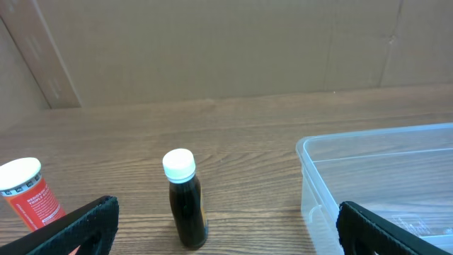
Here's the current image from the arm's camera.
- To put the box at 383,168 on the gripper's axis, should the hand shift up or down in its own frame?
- It's down in the gripper's frame.
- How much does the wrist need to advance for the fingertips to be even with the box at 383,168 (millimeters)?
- 159 mm more.
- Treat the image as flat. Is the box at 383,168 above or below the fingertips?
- In the image, the box at 383,168 is above the fingertips.
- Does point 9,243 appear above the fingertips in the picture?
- No.
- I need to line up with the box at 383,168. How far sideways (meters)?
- I'd say 0.19 m to the right.
